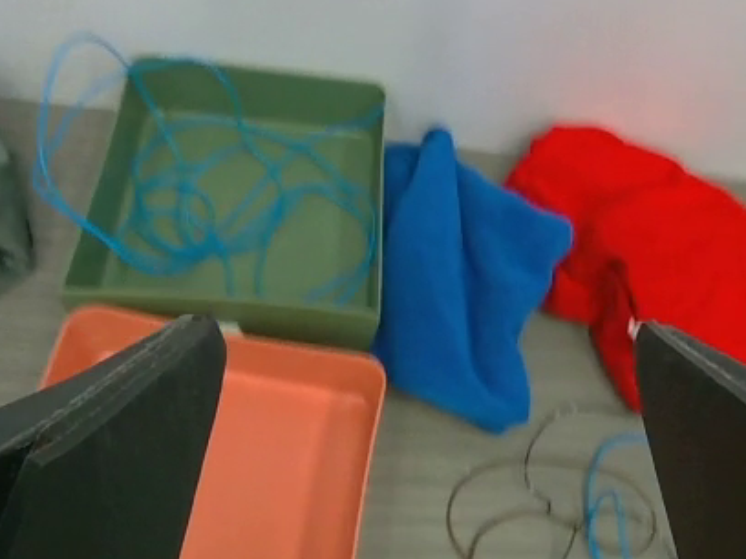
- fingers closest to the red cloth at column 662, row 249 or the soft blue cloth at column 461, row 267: The soft blue cloth
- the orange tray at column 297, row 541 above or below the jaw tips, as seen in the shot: Below
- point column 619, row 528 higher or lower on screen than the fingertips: Lower
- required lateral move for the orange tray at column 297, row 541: Left
